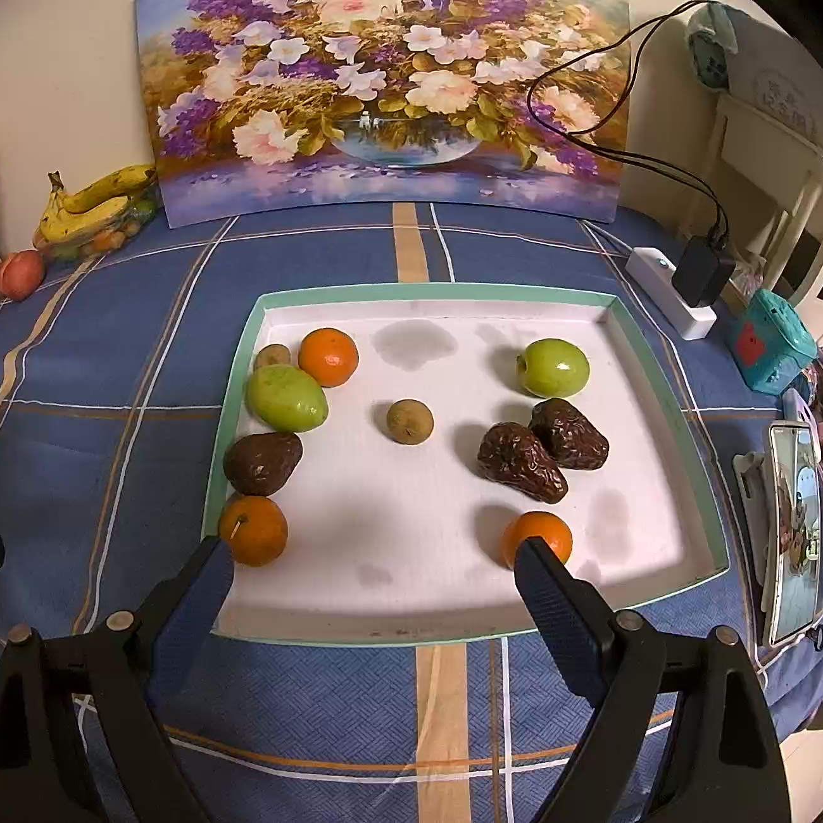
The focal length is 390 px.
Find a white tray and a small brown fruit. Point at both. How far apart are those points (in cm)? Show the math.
White tray: at (614, 309), depth ≈ 26.4 cm
Small brown fruit: at (409, 421), depth ≈ 21.6 cm
Difference in the image plane ≈ 20.4 cm
Depth difference = 26.4 − 21.6 = 4.8 cm
Total distance = √(difference in the image plane² + depth difference²) = √(20.4² + 4.8²) = 21.0 cm
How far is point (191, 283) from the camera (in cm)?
32.7
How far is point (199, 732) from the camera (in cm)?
14.2
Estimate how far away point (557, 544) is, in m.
0.162
